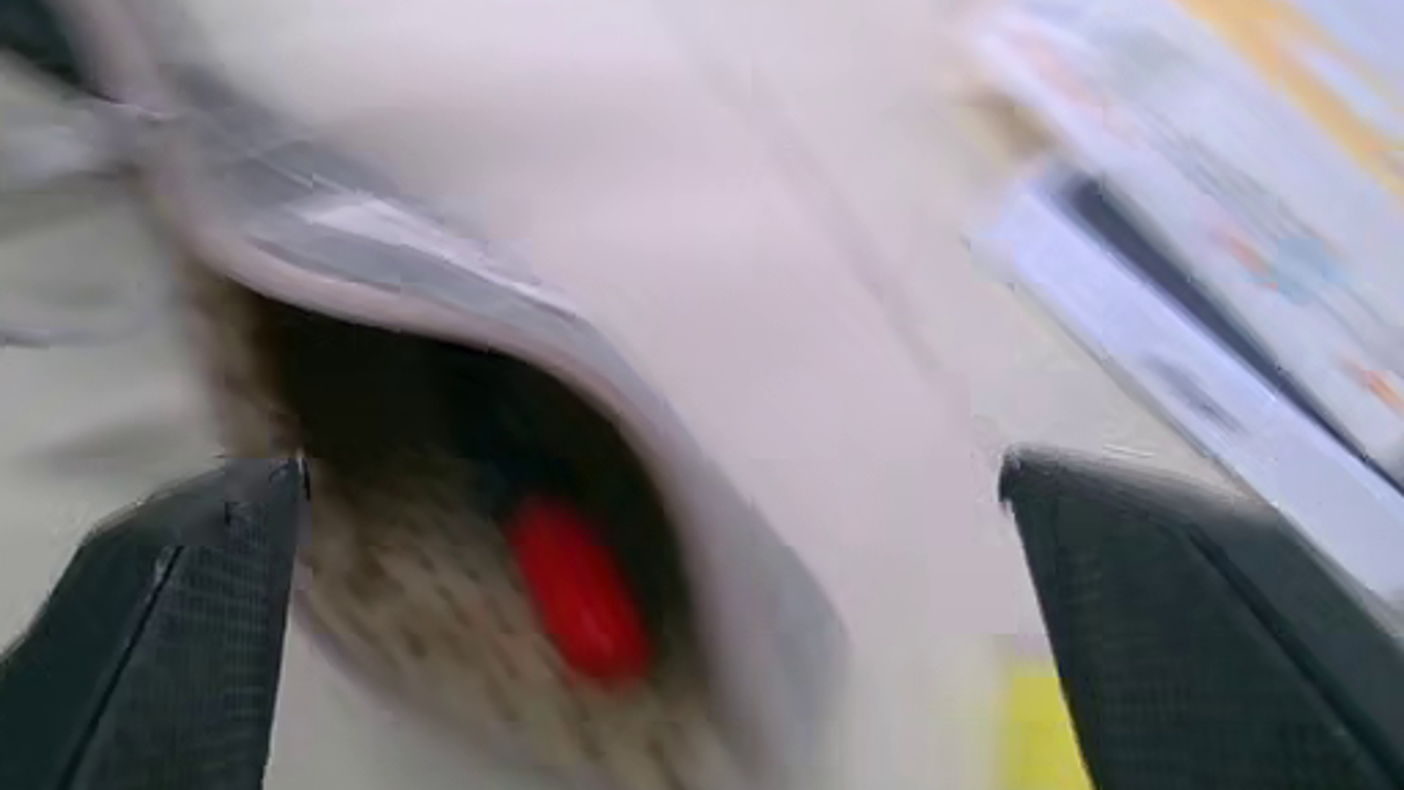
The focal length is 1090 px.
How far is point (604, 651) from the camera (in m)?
0.198
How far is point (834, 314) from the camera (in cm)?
32.5
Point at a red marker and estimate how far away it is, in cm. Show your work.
Pixel: (577, 593)
Edges: (505, 540), (574, 507)
Span in pixels = √((574 - 505)² + (540 - 507)²) = 76 px
True span ≈ 1.5 cm
Distance = focal length × true span / span in pixels = 1090 × 1.5 / 76 = 21.5 cm
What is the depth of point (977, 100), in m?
0.427
